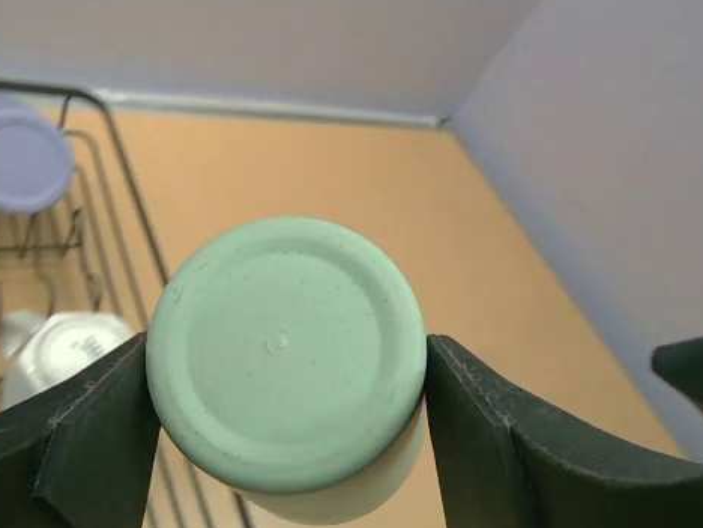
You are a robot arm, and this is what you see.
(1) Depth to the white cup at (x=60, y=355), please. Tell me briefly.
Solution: Close to 11 in.
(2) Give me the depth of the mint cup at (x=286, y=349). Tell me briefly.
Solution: It's 5 in away.
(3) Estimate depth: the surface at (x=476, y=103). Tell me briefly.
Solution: Roughly 37 in from the viewpoint.
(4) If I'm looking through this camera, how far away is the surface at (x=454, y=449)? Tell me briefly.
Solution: Looks like 4 in.
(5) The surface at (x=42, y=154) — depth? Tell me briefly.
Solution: Approximately 13 in.
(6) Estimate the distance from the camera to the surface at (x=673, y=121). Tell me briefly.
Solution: Maybe 29 in.
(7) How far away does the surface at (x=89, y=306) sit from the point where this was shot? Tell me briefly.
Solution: Approximately 18 in.
